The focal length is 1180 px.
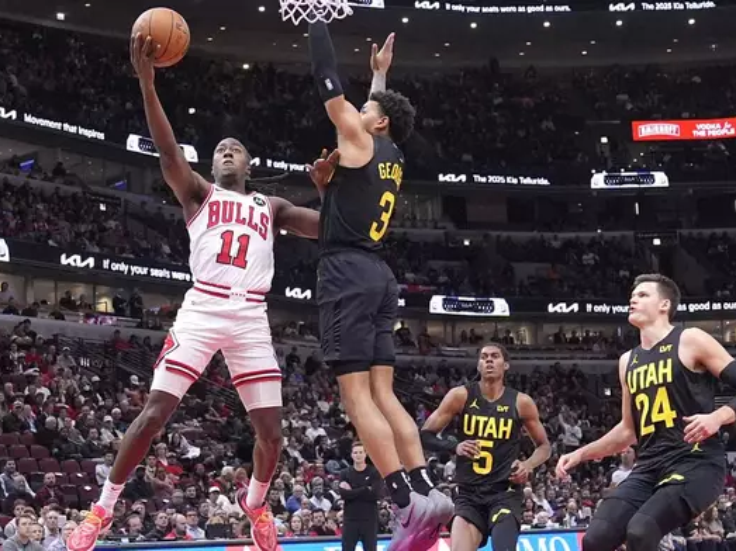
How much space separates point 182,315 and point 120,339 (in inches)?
1036

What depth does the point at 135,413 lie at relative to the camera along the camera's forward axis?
25868 millimetres

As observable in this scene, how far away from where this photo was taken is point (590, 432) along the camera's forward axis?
37.1 metres

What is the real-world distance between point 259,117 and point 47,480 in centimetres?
2754

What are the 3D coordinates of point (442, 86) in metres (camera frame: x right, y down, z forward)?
(3.17, -8.05, 50.26)

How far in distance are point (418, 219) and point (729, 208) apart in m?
13.7

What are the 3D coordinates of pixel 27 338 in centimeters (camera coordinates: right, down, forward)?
(-830, 153, 2860)

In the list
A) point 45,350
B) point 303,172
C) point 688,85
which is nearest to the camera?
point 45,350

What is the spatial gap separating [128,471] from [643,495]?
3.62 metres

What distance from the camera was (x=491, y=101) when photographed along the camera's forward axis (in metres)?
50.1

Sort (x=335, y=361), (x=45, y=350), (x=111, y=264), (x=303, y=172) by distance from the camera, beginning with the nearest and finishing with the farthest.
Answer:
1. (x=335, y=361)
2. (x=45, y=350)
3. (x=111, y=264)
4. (x=303, y=172)

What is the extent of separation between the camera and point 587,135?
2021 inches

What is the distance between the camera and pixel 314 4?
920 centimetres

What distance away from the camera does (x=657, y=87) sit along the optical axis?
2020 inches

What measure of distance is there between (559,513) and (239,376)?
15.5m

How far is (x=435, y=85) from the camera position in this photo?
165 feet

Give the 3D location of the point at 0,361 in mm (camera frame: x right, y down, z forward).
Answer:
(-8339, 1965, 26644)

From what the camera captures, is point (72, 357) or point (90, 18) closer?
point (72, 357)

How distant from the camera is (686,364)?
825cm

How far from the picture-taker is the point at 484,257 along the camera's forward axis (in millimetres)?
48110

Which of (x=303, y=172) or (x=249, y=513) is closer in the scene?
(x=249, y=513)

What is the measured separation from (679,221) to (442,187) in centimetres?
1080

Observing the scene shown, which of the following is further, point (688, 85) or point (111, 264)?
point (688, 85)
